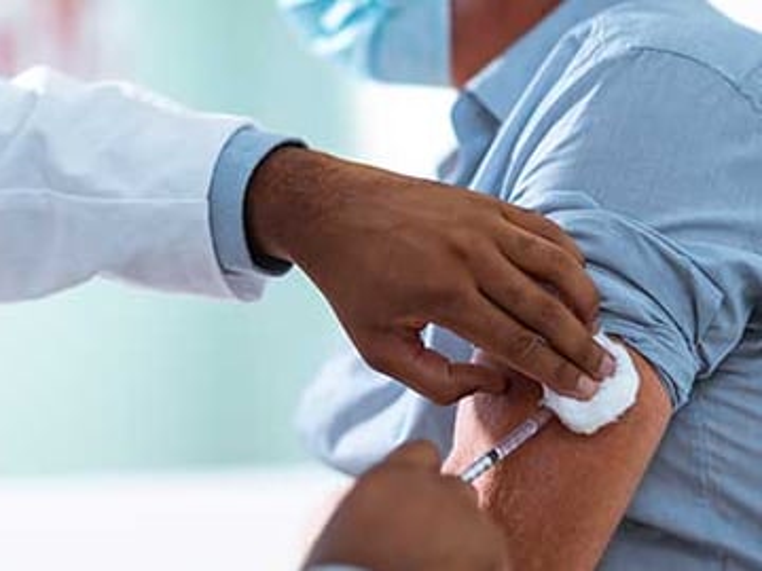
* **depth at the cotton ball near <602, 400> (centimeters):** 131.5
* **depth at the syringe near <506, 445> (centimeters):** 134.6
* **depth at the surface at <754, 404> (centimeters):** 138.8
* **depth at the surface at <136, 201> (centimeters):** 148.3
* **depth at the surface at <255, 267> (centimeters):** 146.9
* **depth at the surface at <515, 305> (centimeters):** 129.9
